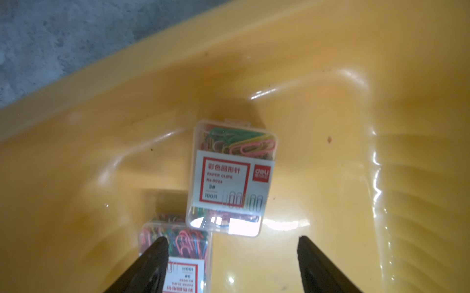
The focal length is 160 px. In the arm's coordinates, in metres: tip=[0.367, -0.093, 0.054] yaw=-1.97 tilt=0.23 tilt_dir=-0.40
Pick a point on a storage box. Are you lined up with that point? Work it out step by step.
Storage box: pixel (330, 101)
Spot straight below the gripper: (232, 222)
Gap right in the image ~ 0.071 m
Gap up in the image ~ 0.074 m
Image right, in the arm's axes = (cos(yaw), sin(yaw)) = (cos(-1.97), sin(-1.97)) = (-0.389, -0.921)
Image up, in the arm's axes = (-sin(yaw), cos(yaw)) = (0.921, -0.389)
Move = gap right * image right + gap up * image up = 0.071 * (-0.389, -0.921) + 0.074 * (0.921, -0.389) = (0.041, -0.094) m
Target = tip + move = (0.367, -0.093) + (0.041, -0.094) = (0.408, -0.187) m
Distance to move = sqrt(0.041**2 + (-0.094)**2) = 0.103 m
Lined up (within 0.02 m)? 0.103 >= 0.02, so no
